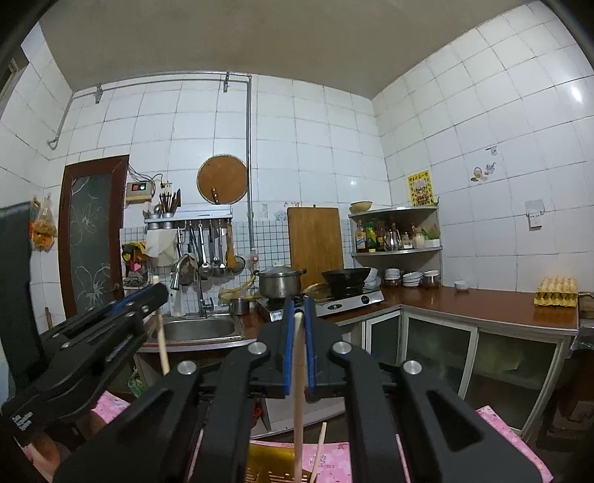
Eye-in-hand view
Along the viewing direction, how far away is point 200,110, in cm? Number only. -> 145.2
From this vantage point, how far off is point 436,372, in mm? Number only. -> 1012
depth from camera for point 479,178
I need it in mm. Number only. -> 1185
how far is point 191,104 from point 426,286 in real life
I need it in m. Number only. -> 2.354
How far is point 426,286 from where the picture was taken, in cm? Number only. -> 157.5
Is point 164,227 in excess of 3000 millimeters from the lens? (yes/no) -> no
